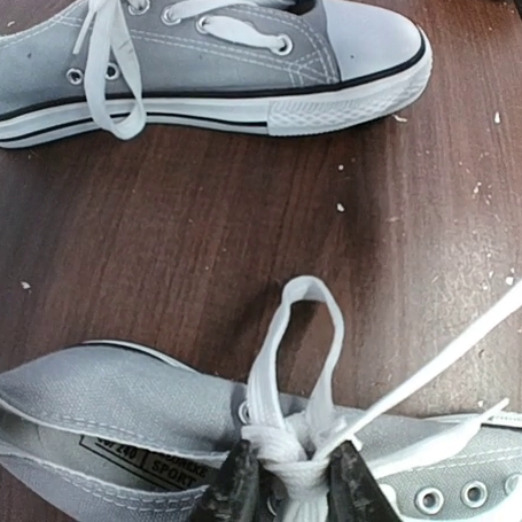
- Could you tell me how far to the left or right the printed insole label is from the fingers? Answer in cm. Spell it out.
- left by three centimetres
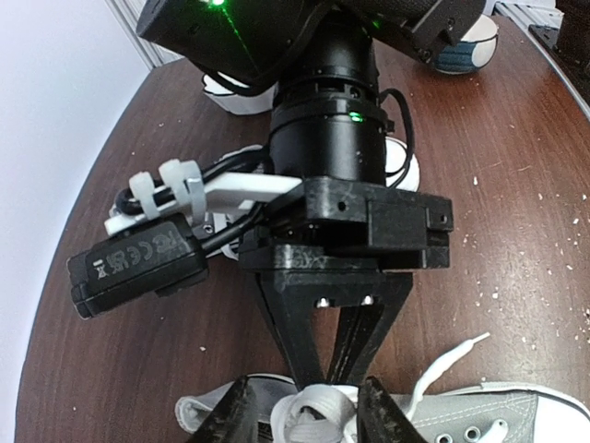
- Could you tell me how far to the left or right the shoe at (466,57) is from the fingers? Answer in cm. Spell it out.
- right by seventeen centimetres
